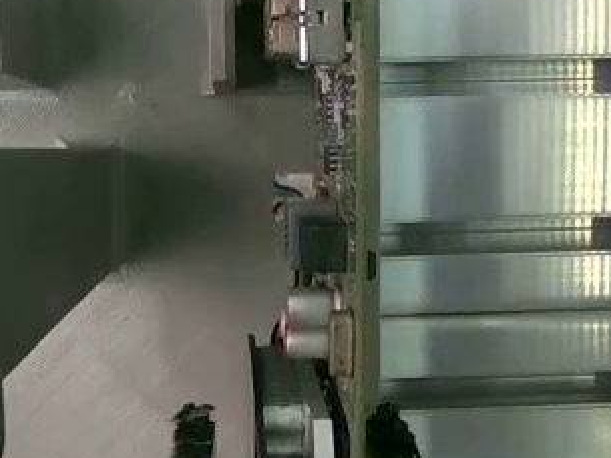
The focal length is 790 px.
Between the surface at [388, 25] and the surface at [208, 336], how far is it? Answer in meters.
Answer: I get 0.088 m.
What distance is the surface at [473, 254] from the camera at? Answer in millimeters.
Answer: About 203 mm from the camera.
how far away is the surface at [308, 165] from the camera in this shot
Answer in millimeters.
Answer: Its depth is about 192 mm.
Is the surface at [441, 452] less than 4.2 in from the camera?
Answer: No.
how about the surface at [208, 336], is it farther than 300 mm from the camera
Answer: No.
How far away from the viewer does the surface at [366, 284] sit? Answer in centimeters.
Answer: It's roughly 12.1 cm from the lens.
